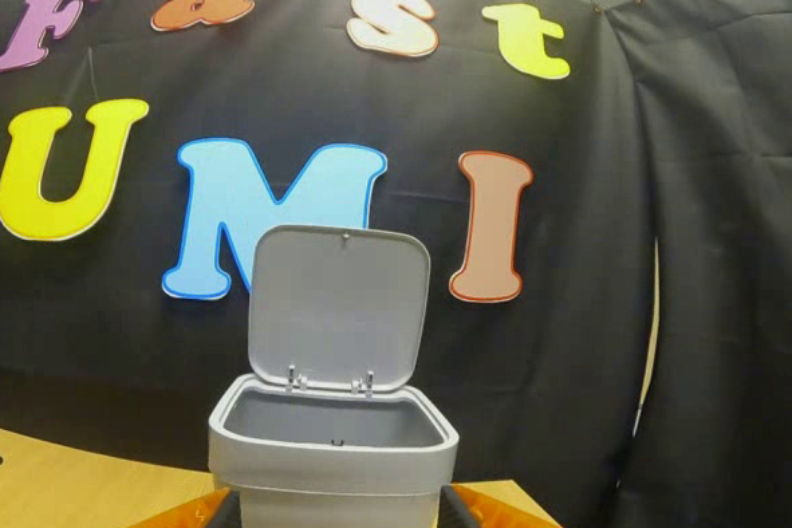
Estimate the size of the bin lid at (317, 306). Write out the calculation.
True size ≈ 19.2 cm
Edges: (250, 301), (424, 315)
Size in the image = √((424 − 250)² + (315 − 301)²) = 175 px
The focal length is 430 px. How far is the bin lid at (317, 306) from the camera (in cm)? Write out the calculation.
Depth = focal length × true size ÷ size in the image = 430 × 19.2 ÷ 175 = 47.2 cm
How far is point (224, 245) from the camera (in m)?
0.639
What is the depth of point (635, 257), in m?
0.667
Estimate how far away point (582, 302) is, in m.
0.736
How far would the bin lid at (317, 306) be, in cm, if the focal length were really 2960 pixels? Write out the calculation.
Depth = focal length × true size ÷ size in the image = 2960 × 19.2 ÷ 175 = 324.8 cm
